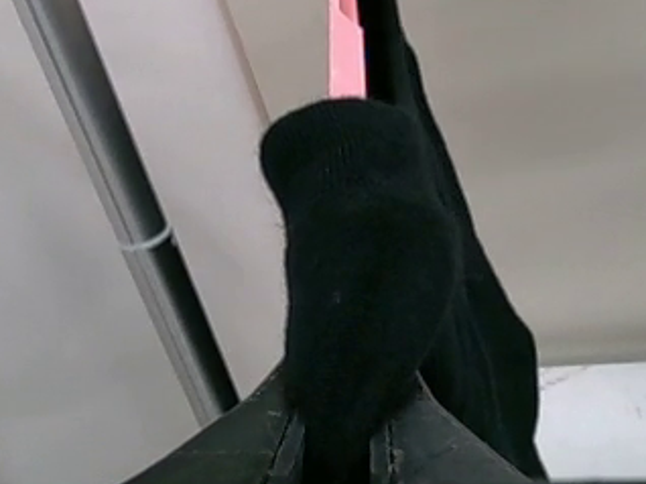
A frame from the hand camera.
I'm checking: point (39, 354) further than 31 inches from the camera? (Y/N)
N.
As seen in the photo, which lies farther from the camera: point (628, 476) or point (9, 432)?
Point (628, 476).
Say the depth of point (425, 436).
3.6 inches.
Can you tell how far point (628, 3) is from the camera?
23.3 inches.
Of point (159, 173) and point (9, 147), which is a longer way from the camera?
Point (159, 173).
